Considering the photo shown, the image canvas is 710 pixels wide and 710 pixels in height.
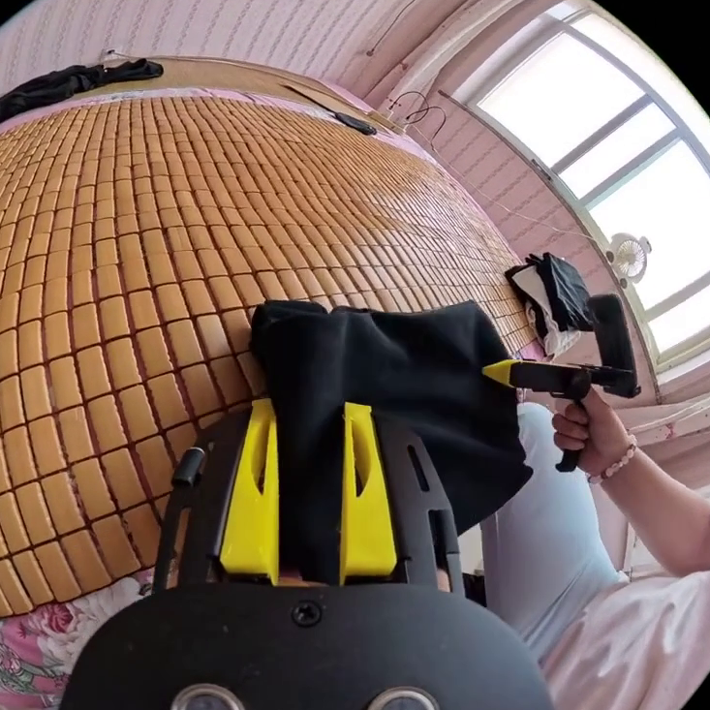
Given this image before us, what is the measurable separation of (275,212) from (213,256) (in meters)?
0.142

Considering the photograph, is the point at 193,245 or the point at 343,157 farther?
the point at 343,157

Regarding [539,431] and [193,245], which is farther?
[539,431]

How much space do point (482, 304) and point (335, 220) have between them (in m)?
0.360

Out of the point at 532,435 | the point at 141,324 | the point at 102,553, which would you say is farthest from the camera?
the point at 532,435

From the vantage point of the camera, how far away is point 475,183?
1.603 metres

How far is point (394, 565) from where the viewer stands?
5.5 cm

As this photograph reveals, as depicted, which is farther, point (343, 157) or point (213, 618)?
point (343, 157)

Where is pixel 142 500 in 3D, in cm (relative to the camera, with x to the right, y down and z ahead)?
(-14.3, 9.5, 12.9)

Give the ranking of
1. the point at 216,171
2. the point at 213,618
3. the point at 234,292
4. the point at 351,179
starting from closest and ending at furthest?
1. the point at 213,618
2. the point at 234,292
3. the point at 216,171
4. the point at 351,179

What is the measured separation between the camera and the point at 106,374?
150 millimetres

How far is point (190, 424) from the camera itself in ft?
0.563

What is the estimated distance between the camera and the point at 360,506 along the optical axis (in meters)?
0.071

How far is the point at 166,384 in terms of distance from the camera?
0.174 meters

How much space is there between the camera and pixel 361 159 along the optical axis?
64.9 cm

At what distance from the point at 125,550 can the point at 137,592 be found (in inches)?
1.24

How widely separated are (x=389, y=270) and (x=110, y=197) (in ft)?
1.312

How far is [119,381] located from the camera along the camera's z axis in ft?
0.508

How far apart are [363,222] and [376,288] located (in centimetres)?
16.2

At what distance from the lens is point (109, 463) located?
5.01 inches

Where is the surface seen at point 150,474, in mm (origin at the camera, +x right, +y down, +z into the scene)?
(-141, 79, 141)

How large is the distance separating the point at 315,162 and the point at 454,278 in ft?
1.219

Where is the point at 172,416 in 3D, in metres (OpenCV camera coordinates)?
(-0.133, 0.042, 0.167)
